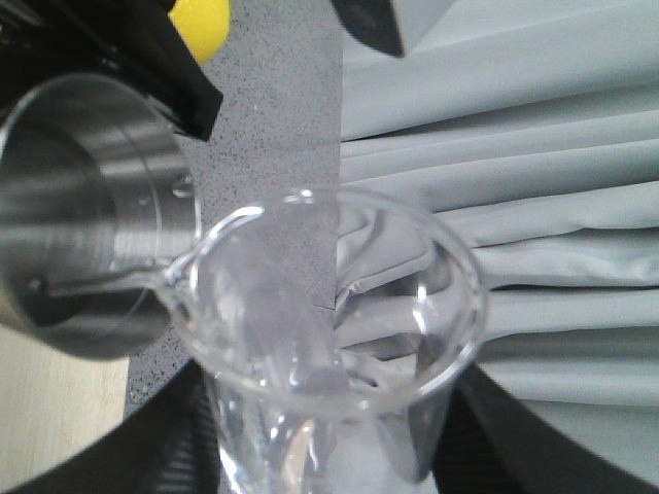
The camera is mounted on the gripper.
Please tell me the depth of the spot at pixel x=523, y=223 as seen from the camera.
It's roughly 49 centimetres from the lens.

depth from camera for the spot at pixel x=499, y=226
Close to 50 centimetres.

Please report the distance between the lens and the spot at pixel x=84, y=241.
It's roughly 8 centimetres from the lens.

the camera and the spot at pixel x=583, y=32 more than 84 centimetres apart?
No.

